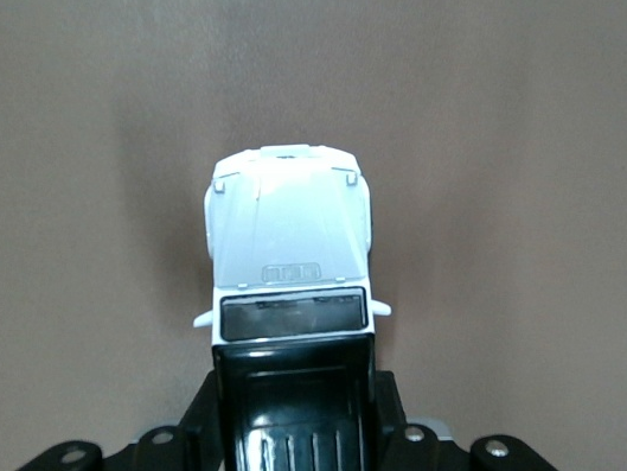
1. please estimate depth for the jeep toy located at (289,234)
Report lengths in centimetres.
13.1 cm
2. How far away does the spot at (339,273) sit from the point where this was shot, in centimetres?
13.1 cm
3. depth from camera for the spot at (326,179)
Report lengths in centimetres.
13.3 cm
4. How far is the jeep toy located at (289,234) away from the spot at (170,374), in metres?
0.081 m
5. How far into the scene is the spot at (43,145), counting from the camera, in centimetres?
15.7 cm
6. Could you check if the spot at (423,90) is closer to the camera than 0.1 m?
no
